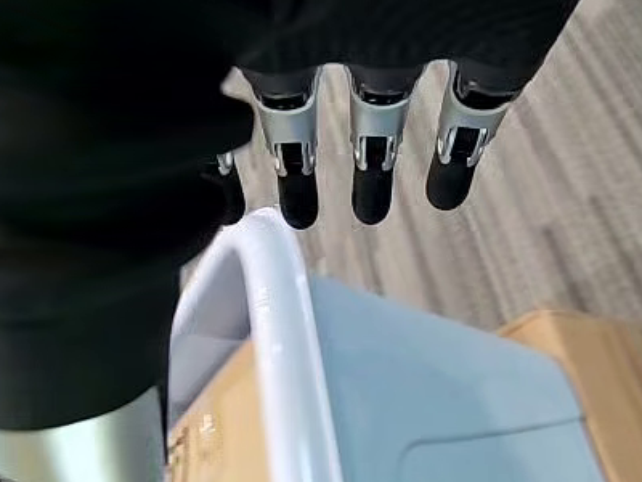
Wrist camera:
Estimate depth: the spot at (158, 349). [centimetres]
Maybe 7.6 centimetres.

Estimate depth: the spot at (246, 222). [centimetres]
Maybe 25.8 centimetres.

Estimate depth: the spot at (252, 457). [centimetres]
Maybe 30.5 centimetres.

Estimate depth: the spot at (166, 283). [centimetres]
Maybe 6.9 centimetres.

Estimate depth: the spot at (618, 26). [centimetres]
Maybe 63.0 centimetres.

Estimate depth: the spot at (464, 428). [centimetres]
Maybe 28.3 centimetres.

